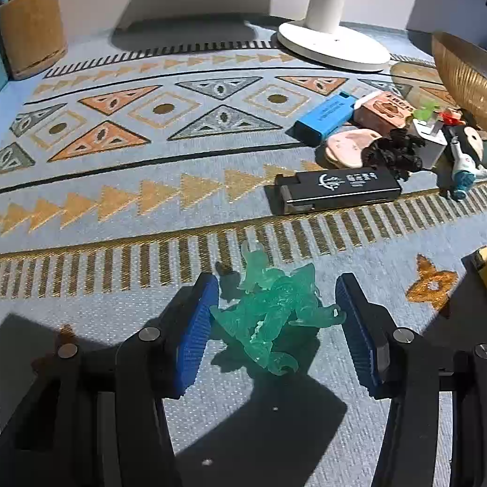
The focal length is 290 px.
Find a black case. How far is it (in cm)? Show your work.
Pixel: (336, 186)
Endpoints: (340, 169), (345, 207)
Size in pixels = sqrt((345 - 340)**2 + (207 - 169)**2) = 38 px
Real size ~ 2.4 cm
Depth = focal length * real size / size in pixels = 290 * 2.4 / 38 = 18.3 cm
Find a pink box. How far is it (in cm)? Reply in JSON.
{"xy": [388, 108], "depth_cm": 22.4}
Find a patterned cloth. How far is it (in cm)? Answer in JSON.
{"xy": [91, 183], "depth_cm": 15.9}
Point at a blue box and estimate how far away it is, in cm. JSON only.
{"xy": [325, 115], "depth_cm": 21.4}
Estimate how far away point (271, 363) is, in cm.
10.5
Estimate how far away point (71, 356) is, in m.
0.060
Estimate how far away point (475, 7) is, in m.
0.396
